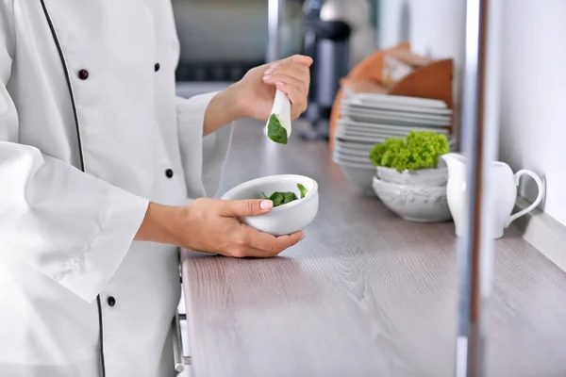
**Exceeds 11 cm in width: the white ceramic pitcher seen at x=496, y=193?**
yes

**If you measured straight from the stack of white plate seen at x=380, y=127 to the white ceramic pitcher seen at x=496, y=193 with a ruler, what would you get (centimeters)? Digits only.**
45.2

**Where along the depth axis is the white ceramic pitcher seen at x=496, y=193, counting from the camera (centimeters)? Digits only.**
190.5

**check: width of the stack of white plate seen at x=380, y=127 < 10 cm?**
no

